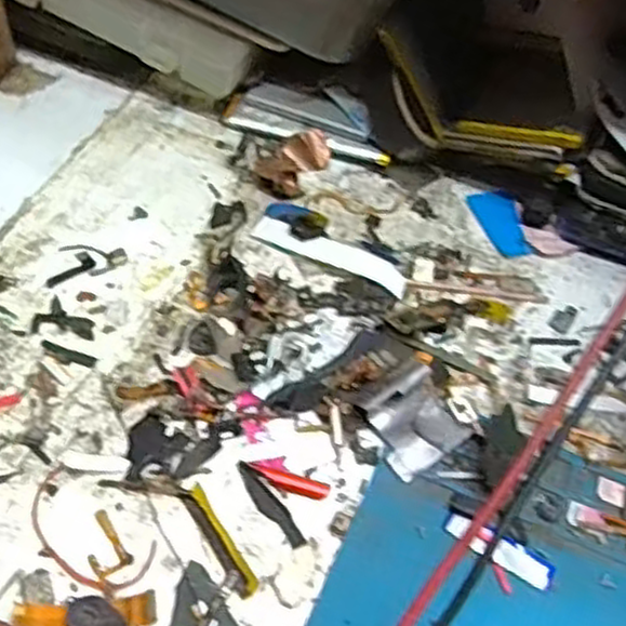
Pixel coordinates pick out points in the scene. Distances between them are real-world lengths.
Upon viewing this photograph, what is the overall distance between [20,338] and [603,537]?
22.7cm

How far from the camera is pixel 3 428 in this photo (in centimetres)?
28.9

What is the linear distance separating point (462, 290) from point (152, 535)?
162mm

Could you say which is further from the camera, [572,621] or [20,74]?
[20,74]

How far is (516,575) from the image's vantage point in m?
0.266

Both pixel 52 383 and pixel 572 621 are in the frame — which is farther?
pixel 52 383

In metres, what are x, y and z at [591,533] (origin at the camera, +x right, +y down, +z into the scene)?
(0.096, 0.076, 0.279)

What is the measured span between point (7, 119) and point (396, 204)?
20.1 cm

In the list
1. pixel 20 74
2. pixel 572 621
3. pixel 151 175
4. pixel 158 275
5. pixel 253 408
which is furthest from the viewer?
pixel 20 74

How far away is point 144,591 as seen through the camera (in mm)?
256

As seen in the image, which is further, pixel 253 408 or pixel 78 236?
pixel 78 236

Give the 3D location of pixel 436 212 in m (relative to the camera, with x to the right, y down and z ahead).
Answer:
(0.057, -0.047, 0.373)

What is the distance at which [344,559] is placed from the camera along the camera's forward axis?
0.268 m

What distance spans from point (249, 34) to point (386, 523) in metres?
0.238

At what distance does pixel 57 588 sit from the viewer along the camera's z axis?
255 millimetres

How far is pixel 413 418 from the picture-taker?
299mm

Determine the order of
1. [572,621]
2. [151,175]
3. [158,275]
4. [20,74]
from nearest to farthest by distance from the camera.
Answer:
1. [572,621]
2. [158,275]
3. [151,175]
4. [20,74]

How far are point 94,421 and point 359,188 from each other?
165 millimetres

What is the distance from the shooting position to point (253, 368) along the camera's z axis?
0.309 m

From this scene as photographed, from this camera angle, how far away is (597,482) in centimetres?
29.1

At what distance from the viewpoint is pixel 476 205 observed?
1.234 ft

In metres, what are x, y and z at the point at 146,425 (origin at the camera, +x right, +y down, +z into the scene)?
(-0.061, 0.041, 0.293)

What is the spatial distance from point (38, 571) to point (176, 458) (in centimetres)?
5.7
